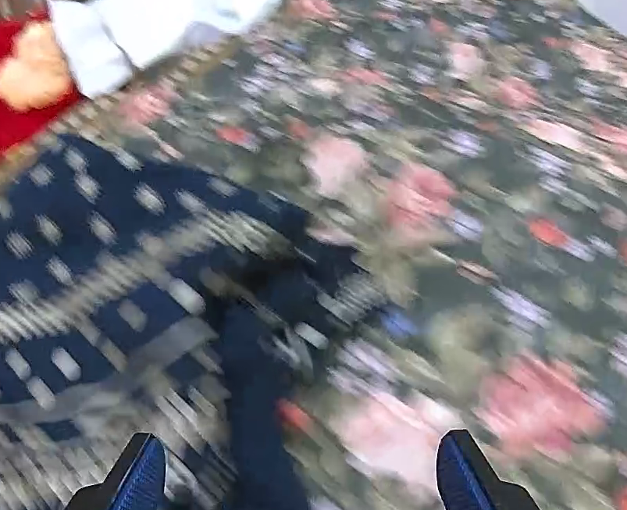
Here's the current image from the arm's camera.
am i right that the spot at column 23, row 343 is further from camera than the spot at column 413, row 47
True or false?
False.
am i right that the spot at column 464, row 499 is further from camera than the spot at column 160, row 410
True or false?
False.
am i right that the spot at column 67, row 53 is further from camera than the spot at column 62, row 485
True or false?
True.
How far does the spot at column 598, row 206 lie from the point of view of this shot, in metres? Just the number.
0.277
